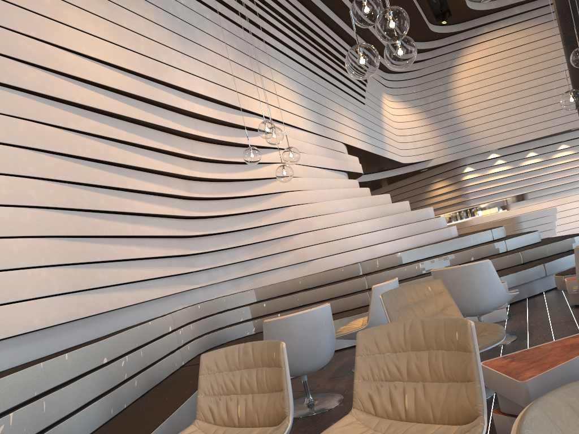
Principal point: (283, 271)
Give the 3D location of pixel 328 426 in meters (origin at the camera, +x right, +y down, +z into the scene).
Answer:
(0.30, 1.04, 3.33)

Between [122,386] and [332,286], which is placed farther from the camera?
[332,286]

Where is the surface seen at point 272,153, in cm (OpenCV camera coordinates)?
(-13, -142, 607)

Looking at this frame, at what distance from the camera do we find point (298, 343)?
3579mm

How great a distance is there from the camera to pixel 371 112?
35.2 feet

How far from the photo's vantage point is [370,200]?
289 inches

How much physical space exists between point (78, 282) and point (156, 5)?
2690 millimetres

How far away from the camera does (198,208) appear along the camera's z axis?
5197 millimetres

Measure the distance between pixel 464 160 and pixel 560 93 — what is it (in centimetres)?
268

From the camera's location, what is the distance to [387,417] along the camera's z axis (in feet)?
6.99

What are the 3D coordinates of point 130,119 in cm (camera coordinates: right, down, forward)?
(-122, -121, 399)

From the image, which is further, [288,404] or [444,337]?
[288,404]

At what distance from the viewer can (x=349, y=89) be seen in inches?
375

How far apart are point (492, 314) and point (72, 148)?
168 inches

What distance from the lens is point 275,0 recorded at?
23.8ft

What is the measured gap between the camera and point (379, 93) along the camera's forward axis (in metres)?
11.8

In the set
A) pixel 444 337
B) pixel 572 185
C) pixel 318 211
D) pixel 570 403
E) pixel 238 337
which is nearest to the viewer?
pixel 570 403

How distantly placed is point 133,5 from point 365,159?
730 centimetres

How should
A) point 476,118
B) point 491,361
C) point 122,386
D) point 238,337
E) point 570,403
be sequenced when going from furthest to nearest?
point 476,118 > point 238,337 > point 122,386 > point 491,361 > point 570,403

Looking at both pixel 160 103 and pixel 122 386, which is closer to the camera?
pixel 122 386

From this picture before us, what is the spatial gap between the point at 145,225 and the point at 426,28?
10388mm

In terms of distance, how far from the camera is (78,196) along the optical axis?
3381 mm

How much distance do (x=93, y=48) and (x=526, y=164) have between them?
494 inches
